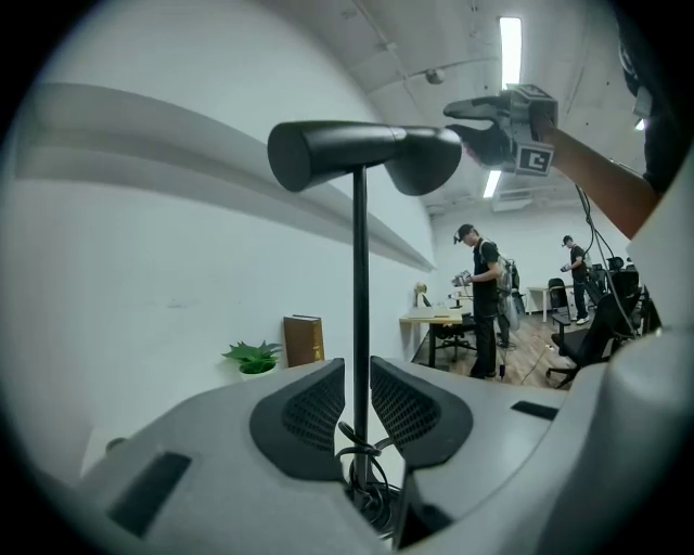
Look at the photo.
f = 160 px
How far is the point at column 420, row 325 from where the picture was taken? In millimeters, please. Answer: ~2493 millimeters
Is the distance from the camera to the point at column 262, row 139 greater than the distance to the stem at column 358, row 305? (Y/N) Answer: Y
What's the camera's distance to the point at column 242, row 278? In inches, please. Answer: ~18.2 inches
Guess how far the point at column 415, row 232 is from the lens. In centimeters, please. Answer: ~202.9 centimeters
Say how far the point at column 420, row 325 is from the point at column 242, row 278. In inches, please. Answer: ~103.9 inches
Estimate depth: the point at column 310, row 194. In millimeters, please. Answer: ~675 millimeters
